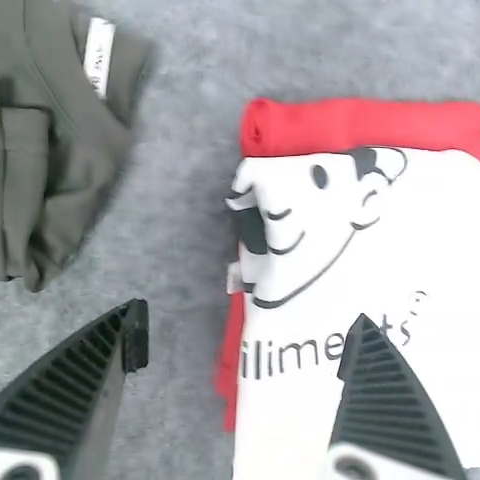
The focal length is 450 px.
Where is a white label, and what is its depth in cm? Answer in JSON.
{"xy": [102, 30], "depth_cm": 19.7}
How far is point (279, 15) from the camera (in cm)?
24.0
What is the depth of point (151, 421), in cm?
23.4
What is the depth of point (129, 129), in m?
0.207
